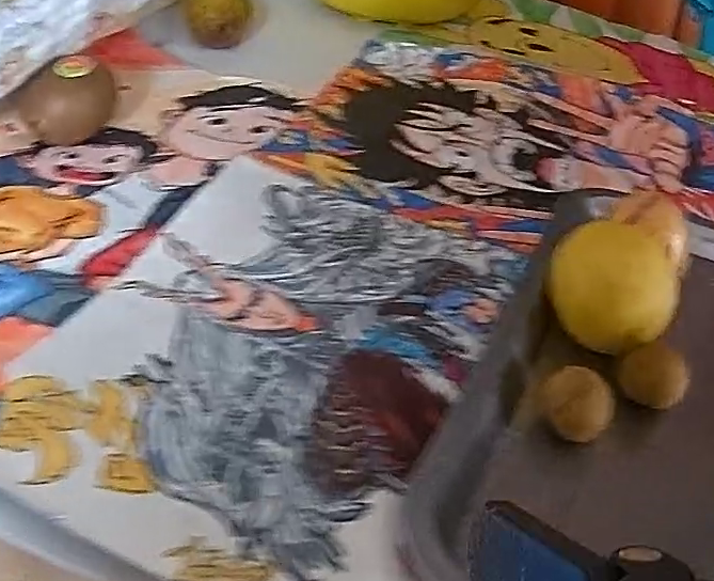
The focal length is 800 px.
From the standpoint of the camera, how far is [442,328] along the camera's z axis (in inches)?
12.93

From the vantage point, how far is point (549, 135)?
1.759 feet

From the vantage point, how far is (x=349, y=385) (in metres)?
0.293

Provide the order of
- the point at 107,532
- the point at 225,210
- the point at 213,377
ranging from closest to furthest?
1. the point at 107,532
2. the point at 213,377
3. the point at 225,210

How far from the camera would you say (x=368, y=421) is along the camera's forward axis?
0.905 ft

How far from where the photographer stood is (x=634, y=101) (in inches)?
22.76

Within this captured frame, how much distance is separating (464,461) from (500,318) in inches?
3.41

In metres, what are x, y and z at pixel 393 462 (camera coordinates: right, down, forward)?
(0.013, 0.057, 0.260)

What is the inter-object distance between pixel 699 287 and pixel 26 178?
14.40 inches

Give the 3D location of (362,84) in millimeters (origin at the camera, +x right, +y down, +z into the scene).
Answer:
(7, -148, 562)

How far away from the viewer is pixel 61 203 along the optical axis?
0.381 metres

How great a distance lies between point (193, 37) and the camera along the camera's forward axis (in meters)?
0.600

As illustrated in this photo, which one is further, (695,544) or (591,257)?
(591,257)

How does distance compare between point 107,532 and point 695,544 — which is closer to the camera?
point 107,532

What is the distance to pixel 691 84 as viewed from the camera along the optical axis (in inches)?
27.15

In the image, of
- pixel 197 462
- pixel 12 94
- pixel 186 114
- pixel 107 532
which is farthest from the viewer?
pixel 186 114

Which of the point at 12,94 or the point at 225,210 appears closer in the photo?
the point at 225,210

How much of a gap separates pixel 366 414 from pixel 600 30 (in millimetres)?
631

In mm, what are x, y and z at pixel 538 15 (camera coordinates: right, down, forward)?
(195, -281, 773)

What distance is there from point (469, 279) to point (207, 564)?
0.658ft

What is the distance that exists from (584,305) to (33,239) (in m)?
0.250

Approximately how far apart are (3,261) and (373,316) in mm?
167

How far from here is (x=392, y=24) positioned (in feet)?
2.238
